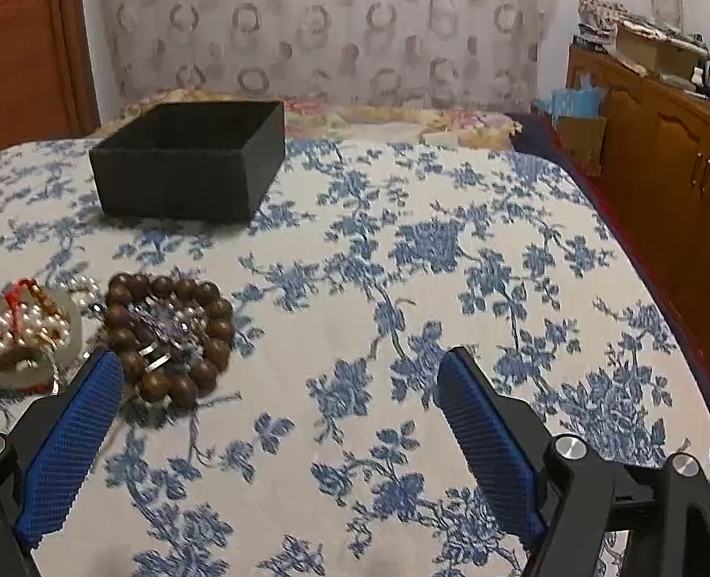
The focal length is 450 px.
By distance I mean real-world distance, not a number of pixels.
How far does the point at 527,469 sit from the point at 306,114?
143.7 cm

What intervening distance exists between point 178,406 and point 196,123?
297mm

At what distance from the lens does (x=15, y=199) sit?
33.6 cm

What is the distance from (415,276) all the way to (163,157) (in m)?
0.188

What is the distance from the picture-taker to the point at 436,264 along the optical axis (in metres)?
0.287

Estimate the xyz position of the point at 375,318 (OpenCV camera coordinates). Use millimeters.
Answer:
(11, 17, 247)

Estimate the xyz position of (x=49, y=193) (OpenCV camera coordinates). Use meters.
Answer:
(-0.286, -0.084, 0.347)

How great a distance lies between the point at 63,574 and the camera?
0.388 ft

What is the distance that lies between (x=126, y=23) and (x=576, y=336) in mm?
2431

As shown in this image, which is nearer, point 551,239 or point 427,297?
point 427,297

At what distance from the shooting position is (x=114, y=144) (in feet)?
1.036

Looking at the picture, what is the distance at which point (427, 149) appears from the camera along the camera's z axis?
43.8cm

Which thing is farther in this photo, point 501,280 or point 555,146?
point 555,146

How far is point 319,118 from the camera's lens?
1.348 meters

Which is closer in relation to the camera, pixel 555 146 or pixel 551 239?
pixel 551 239

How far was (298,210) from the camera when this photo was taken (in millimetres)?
334

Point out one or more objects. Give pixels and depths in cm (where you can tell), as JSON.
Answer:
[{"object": "pearl bangle", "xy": [26, 338]}, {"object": "open black box", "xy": [187, 162], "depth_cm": 28.4}, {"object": "cluttered wooden cabinet", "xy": [684, 165]}, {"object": "bead bracelet", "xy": [169, 334]}]

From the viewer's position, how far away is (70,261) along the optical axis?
268mm
